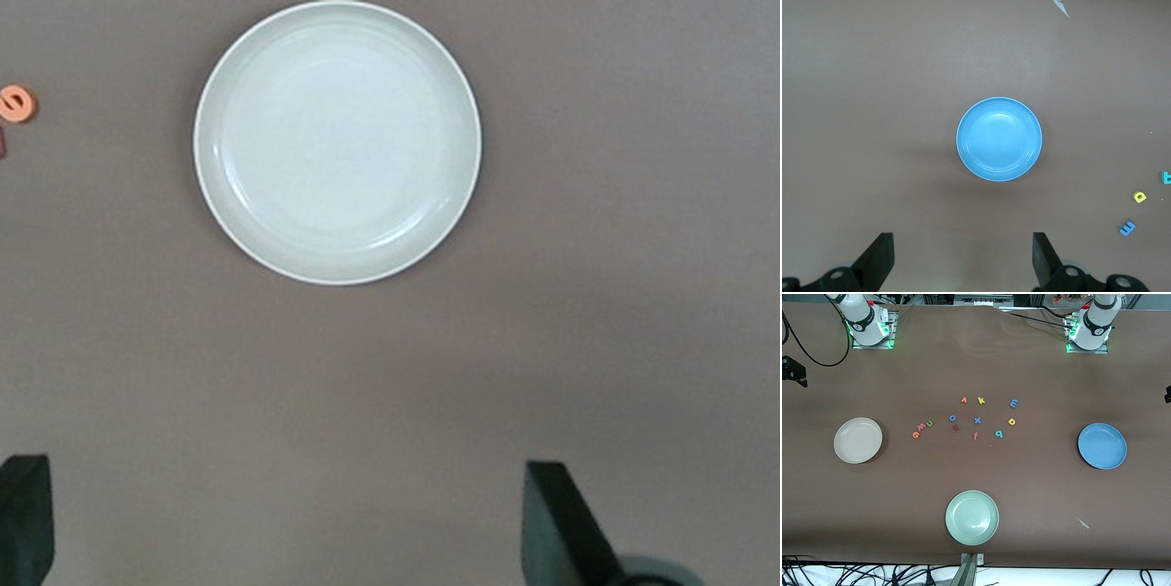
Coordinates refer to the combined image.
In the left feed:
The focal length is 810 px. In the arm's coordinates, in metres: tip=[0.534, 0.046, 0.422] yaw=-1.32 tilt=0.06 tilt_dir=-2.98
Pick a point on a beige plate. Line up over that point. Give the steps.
Beige plate: pixel (334, 140)
Spot straight below the gripper: (329, 166)
Error right in the image ≈ 0.004 m
Error up in the image ≈ 0.019 m
Image right, in the arm's axes = (cos(yaw), sin(yaw)) = (cos(-1.32), sin(-1.32)) = (0.248, -0.969)
Image up, in the arm's axes = (-sin(yaw), cos(yaw)) = (0.969, 0.248)
Move = error right · image right + error up · image up = 0.004 · (0.248, -0.969) + 0.019 · (0.969, 0.248) = (0.019, 0.001) m
New position = tip + move = (0.534, 0.046) + (0.019, 0.001) = (0.553, 0.047) m
Distance to move = √(0.019² + 0.001²) = 0.019 m
Lined up to begin with (within 0.02 m)? 0.019 < 0.02, so yes
